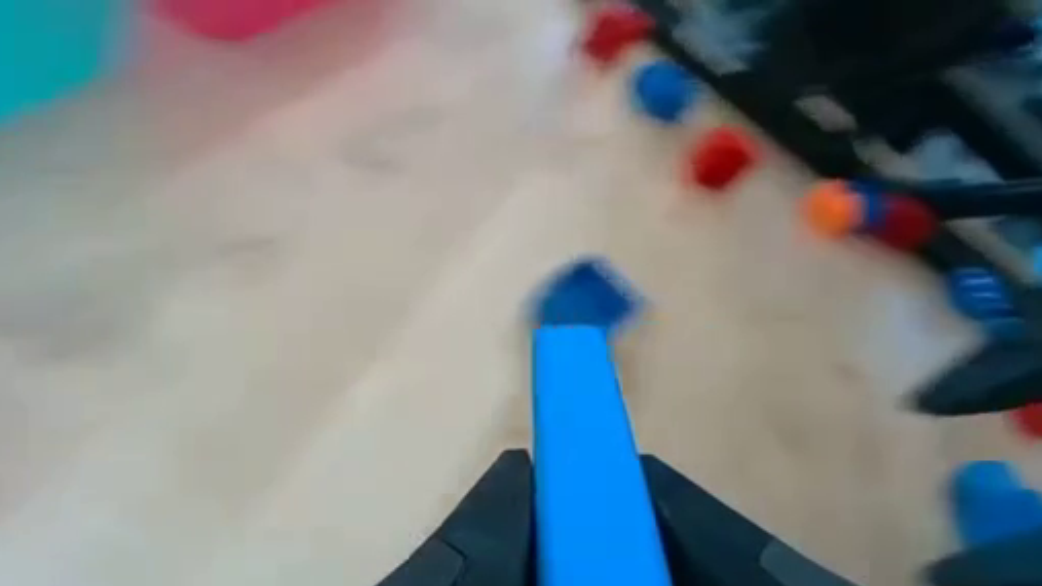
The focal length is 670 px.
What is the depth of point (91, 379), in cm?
18.0
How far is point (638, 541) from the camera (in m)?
0.076
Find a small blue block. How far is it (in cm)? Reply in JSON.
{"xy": [660, 83], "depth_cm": 43.2}
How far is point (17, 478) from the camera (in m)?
0.160
